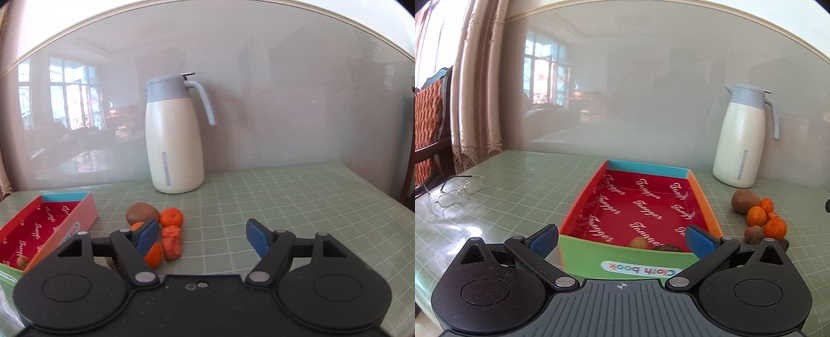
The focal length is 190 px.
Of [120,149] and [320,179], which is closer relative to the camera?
[320,179]

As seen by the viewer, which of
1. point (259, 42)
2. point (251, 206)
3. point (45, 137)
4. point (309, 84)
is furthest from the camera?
point (45, 137)

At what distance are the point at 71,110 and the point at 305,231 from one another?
68.3cm

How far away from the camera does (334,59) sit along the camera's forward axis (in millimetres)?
432

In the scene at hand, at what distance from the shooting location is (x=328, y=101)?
483mm

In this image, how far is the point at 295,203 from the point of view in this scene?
34.9cm

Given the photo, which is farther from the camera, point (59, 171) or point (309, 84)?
point (59, 171)

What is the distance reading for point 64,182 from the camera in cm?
56.3

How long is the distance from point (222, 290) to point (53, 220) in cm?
45.3

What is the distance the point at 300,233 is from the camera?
265 mm

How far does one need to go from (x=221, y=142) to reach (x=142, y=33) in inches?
15.48

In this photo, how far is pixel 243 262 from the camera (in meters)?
0.23

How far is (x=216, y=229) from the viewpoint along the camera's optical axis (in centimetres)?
30.5

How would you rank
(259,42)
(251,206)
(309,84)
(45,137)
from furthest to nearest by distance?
1. (45,137)
2. (309,84)
3. (259,42)
4. (251,206)

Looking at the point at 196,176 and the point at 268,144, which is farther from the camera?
the point at 268,144

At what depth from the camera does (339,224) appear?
262 mm

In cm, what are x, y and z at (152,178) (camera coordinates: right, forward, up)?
(-12.0, 44.9, -0.5)

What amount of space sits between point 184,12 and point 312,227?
1.963 feet

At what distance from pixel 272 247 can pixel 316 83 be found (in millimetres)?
589

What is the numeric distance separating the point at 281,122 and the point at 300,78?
15.5 cm

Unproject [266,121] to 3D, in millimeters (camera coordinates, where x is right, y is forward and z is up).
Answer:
(176, 510, 152)

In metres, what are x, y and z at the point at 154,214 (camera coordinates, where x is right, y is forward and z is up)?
(-0.079, 0.300, -0.061)

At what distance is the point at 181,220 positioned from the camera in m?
0.30
